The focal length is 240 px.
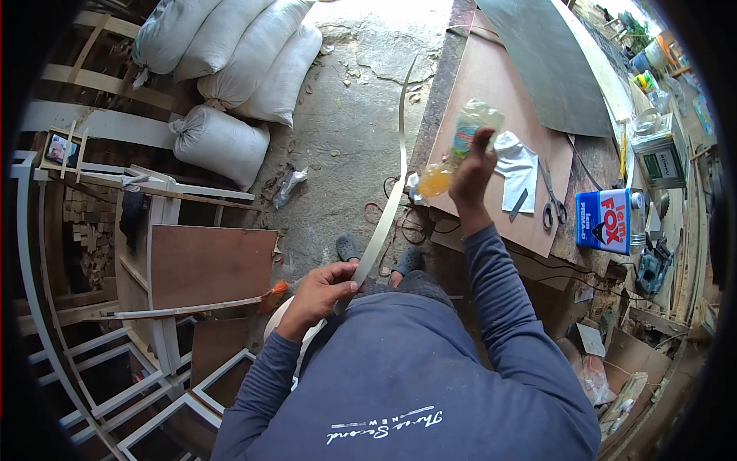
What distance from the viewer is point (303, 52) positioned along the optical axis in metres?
1.178

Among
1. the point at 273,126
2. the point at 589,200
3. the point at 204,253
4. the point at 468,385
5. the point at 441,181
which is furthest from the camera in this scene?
the point at 273,126

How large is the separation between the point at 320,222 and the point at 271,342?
1169 millimetres

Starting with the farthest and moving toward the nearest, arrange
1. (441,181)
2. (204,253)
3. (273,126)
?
1. (273,126)
2. (204,253)
3. (441,181)

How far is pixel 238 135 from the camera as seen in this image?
115.4cm

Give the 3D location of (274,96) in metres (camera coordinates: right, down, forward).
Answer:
(-0.590, -0.849, 1.222)

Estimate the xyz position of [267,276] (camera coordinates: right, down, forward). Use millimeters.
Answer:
(-683, 307, 1485)

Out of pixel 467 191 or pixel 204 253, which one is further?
pixel 204 253

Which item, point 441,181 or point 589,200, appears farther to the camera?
point 589,200

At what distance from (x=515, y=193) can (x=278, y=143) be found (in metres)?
1.461

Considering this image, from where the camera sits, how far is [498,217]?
1.786 feet

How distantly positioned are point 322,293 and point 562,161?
2.422 feet

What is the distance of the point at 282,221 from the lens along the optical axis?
4.937 ft

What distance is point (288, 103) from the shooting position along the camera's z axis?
130.6cm

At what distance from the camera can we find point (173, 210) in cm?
82.1

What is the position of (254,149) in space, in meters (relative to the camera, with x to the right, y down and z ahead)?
(-0.708, -0.514, 1.285)

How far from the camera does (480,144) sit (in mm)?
280

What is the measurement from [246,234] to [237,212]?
18.96 inches

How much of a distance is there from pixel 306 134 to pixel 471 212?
4.505 ft

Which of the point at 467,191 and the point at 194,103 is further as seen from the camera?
the point at 194,103

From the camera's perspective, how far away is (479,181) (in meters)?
0.306

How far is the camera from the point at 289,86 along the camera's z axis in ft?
4.052

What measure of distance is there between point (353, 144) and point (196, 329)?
156.3 centimetres
